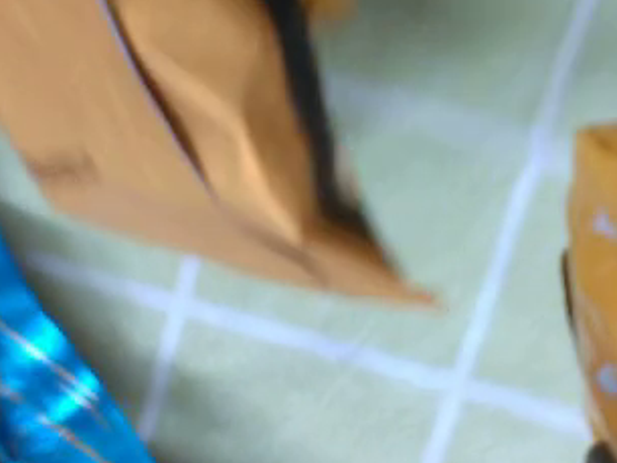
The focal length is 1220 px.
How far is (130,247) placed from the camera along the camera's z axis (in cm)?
20.4

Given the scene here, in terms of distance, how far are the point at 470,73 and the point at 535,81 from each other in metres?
0.011

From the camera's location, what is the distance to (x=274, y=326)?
0.209 m

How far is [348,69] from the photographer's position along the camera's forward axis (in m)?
0.202

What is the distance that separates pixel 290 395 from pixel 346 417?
1.1 cm

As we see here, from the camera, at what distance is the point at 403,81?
0.667ft

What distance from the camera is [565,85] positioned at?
0.205 m

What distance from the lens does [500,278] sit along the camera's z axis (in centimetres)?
21.0

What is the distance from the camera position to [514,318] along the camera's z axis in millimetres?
212

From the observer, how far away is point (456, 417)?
0.214m

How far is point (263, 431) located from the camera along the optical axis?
0.211 m

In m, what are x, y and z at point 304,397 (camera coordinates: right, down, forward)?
(-0.001, 0.029, 0.211)

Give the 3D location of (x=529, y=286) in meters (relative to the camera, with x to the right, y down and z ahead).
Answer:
(0.038, 0.009, 0.211)

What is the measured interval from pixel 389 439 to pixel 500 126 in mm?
57

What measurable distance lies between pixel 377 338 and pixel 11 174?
0.221 ft

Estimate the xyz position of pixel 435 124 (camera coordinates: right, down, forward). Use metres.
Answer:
(0.021, -0.018, 0.205)

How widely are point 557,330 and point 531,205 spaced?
22 millimetres

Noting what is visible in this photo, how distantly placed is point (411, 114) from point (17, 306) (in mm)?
72
